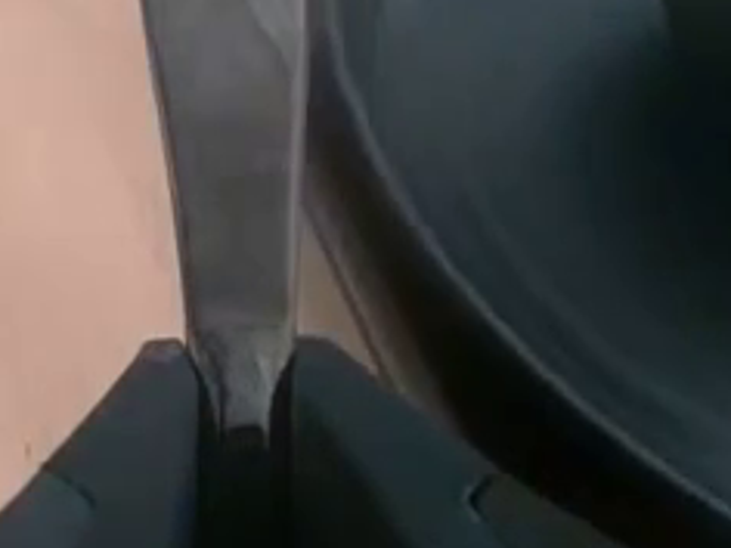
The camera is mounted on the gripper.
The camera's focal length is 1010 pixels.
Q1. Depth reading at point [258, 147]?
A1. 4.0 inches.

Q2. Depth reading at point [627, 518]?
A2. 7.8 inches.

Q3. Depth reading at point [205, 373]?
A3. 3.7 inches.

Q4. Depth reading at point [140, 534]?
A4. 2.5 inches.

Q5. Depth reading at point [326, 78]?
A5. 8.3 inches.

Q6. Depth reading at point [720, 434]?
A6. 9.0 inches.

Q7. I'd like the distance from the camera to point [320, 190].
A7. Maybe 8.4 inches.

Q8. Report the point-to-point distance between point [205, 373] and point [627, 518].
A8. It comes to 5.0 inches.

